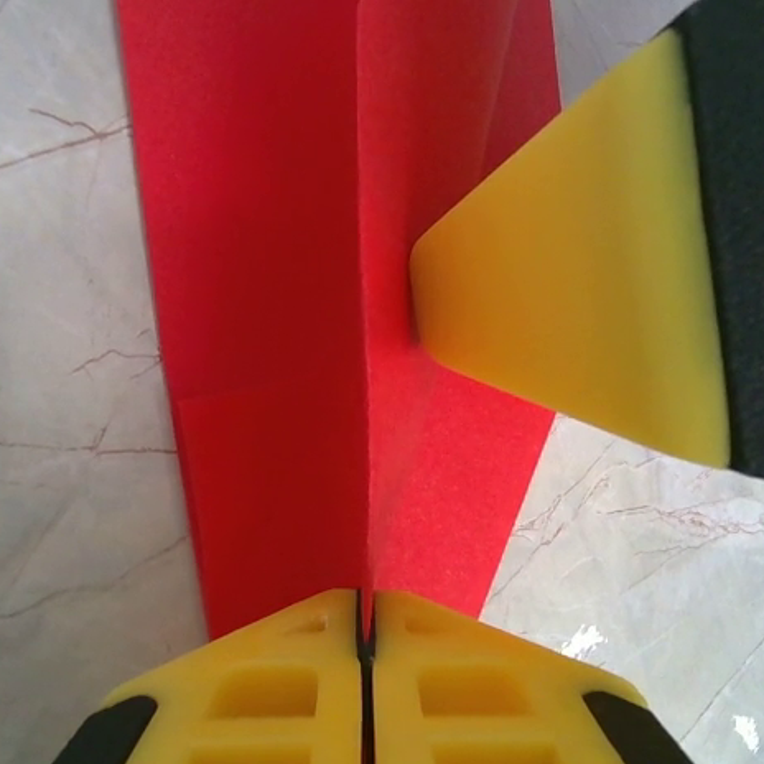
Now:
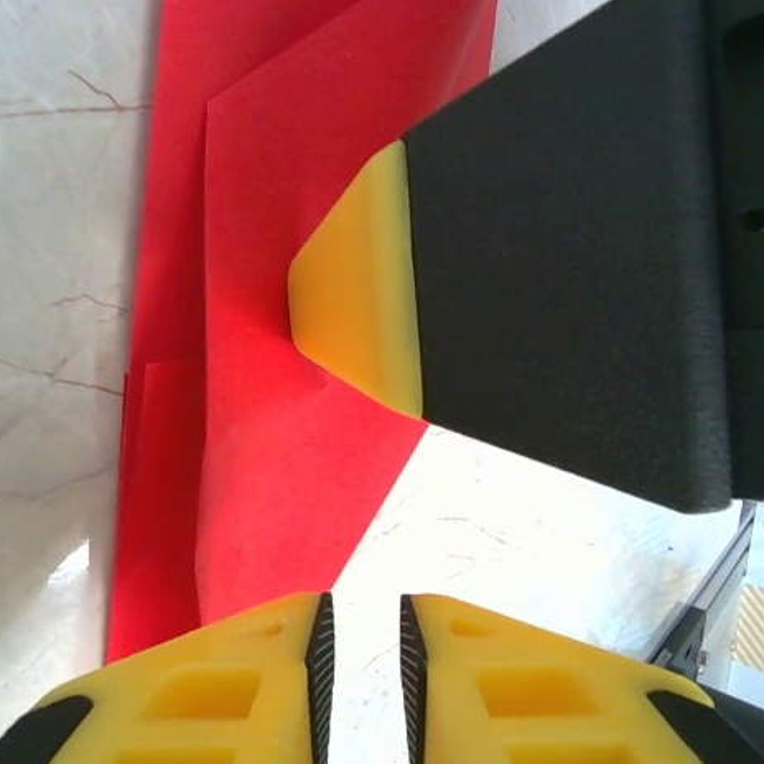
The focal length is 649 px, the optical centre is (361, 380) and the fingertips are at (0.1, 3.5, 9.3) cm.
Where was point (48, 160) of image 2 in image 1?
[32, 213]
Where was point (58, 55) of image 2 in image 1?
[14, 95]
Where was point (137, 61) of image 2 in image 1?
[108, 79]
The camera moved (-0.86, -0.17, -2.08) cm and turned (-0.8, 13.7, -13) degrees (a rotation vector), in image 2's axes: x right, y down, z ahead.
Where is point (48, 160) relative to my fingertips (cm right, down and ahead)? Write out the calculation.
In image 1: (32, 213)
Lens distortion: small
Corrected for the turn = (32, 213) rotated by (0.8, -13.7, 13) degrees = (-136, 74)
Parallax in x = -136 - 48 = -184 px
Pixels from centre = -136 - 361 = -497 px
Depth = (focal length * move right - pixels from centre * move ahead) / parallax = (649 * (-0.86) - (-497) * (-2.08)) / (-184) = (-558.14 - 1033.76) / (-184) = -1591.9 / (-184) = 8.7 cm
Right of the camera = (x - centre x) * depth / focal length = (48 - 361) * 8.7 / 649 = -4.2 cm
Down from the camera = (y - centre y) * depth / focal length = (160 - 380) * 8.7 / 649 = -2.9 cm
From the fingertips = (right, down, depth) - fingertips = (-4.2, -2.9, 8.7) - (0.1, 3.5, 9.3) = (-4.3, -6.4, -0.6) cm
Between the fingers? no
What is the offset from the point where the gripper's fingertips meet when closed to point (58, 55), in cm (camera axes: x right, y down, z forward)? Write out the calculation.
In image 1: (14, 95)
Lens distortion: small
Corrected for the turn = (14, 95) rotated by (0.8, -13.7, 13) degrees = (-128, -67)
Parallax in x = -128 - 58 = -186 px
Pixels from centre = -128 - 361 = -489 px
Depth = (focal length * move right - pixels from centre * move ahead) / parallax = (649 * (-0.86) - (-489) * (-2.08)) / (-186) = (-558.14 - 1017.12) / (-186) = -1575.26 / (-186) = 8.5 cm
Right of the camera = (x - centre x) * depth / focal length = (58 - 361) * 8.5 / 649 = -4.0 cm
Down from the camera = (y - centre y) * depth / focal length = (55 - 380) * 8.5 / 649 = -4.3 cm
From the fingertips = (right, down, depth) - fingertips = (-4.0, -4.3, 8.5) - (0.1, 3.5, 9.3) = (-4.1, -7.8, -0.8) cm
Between the fingers? no
